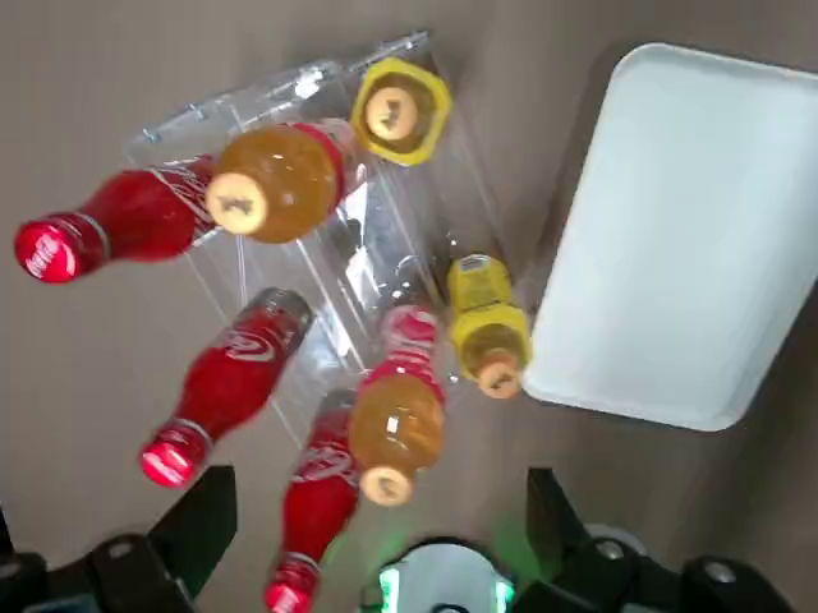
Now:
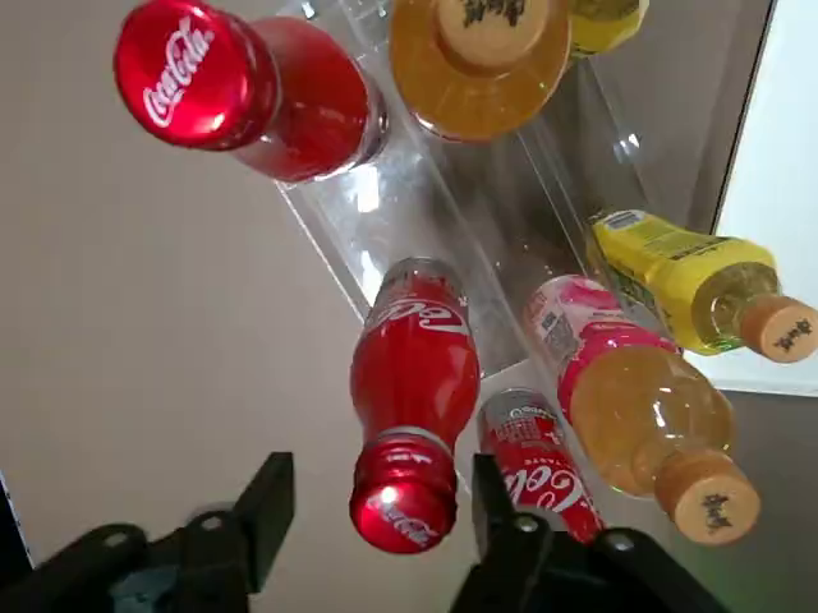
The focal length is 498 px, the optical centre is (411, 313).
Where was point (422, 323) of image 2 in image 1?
[228, 353]
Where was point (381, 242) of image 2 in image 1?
[252, 274]
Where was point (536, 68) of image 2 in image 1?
[298, 213]
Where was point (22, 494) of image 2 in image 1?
out of view
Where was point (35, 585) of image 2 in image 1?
on the gripper
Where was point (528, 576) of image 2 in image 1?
on the gripper
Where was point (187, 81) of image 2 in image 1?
[47, 258]
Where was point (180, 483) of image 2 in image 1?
[117, 424]
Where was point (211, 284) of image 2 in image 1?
[149, 269]
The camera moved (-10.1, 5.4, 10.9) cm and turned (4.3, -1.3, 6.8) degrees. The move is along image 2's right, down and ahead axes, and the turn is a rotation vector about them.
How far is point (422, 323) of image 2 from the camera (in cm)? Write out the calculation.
In image 1: (228, 353)
Lens distortion: small
Without the rotation = (228, 353) rotated by (-4.3, 1.3, -6.8) degrees = (247, 411)
Disparity in x = 247 − 422 = -175 px
Pixels from centre = 247 − 411 = -164 px
Depth = (focal length × move right − pixels from centre × move ahead) ÷ disparity = (498 × (-10.1) − (-164) × 10.9) ÷ (-175) = (-5029.8 − (-1787.6)) ÷ (-175) = -3242.2 ÷ (-175) = 18.5 cm
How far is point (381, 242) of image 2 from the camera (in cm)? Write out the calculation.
In image 1: (252, 274)
Lens distortion: small
Without the rotation = (252, 274) rotated by (-4.3, 1.3, -6.8) degrees = (263, 330)
Disparity in x = 263 − 381 = -118 px
Pixels from centre = 263 − 411 = -148 px
Depth = (focal length × move right − pixels from centre × move ahead) ÷ disparity = (498 × (-10.1) − (-148) × 10.9) ÷ (-118) = (-5029.8 − (-1613.2)) ÷ (-118) = -3416.6 ÷ (-118) = 29.0 cm
